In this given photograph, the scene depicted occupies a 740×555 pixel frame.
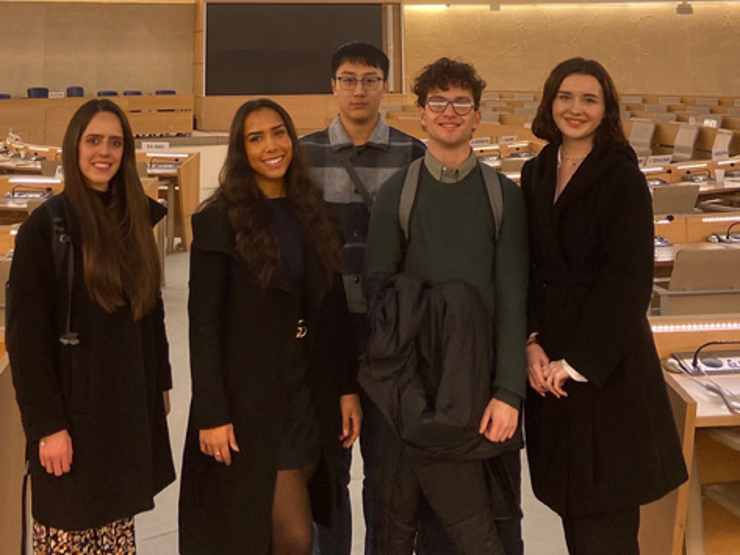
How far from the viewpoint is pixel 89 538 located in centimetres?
219

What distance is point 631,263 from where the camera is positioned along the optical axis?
2.05 m

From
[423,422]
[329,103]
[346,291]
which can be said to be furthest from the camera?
[329,103]

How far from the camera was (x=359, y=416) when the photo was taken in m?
2.27

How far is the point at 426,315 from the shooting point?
2053 millimetres

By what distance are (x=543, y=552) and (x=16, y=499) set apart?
5.93ft

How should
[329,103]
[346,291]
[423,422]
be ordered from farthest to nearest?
[329,103]
[346,291]
[423,422]

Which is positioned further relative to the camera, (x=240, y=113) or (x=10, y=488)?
(x=10, y=488)

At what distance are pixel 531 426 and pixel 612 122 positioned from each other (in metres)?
0.77

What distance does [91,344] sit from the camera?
6.88 ft

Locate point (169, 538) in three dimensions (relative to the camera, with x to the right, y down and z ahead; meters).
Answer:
(-0.73, 0.96, 3.28)

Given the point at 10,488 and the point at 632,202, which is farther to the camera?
the point at 10,488

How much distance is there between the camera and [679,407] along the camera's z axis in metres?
2.55

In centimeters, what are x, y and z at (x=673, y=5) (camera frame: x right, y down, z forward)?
(692, -621, 2082)

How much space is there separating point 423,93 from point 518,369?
69 centimetres

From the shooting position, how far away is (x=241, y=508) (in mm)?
2154

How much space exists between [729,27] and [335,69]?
20513 millimetres

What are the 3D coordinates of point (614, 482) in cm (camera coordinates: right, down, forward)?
(57, 48, 212)

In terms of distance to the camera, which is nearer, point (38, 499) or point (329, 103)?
point (38, 499)

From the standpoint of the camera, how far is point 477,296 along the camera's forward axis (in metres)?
2.07

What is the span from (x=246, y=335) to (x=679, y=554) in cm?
143

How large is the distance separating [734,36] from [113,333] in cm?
2139

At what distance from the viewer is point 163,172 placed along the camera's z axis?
8.59 metres
